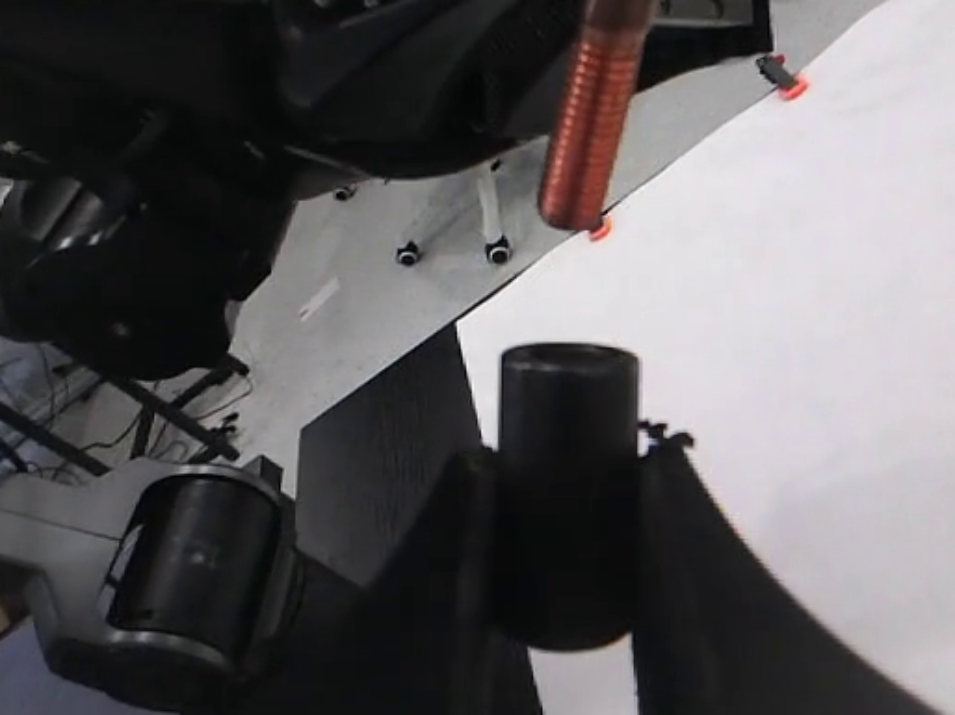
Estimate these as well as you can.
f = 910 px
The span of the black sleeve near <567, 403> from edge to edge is 1.6 cm.
